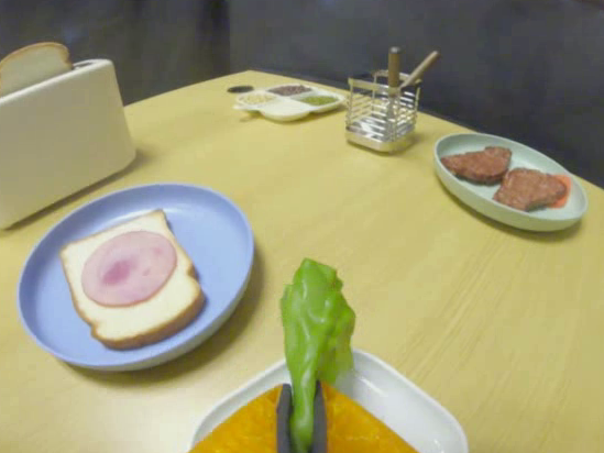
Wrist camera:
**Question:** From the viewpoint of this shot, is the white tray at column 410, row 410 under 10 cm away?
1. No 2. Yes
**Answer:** 1. No

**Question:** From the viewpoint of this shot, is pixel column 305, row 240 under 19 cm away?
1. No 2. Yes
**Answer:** 1. No

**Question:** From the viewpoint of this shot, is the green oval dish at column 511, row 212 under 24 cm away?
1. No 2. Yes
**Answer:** 1. No

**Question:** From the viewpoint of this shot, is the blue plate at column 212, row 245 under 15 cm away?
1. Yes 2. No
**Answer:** 2. No

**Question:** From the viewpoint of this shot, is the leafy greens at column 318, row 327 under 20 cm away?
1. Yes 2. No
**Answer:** 1. Yes

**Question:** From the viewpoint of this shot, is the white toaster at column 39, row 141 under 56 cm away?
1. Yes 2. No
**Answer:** 1. Yes

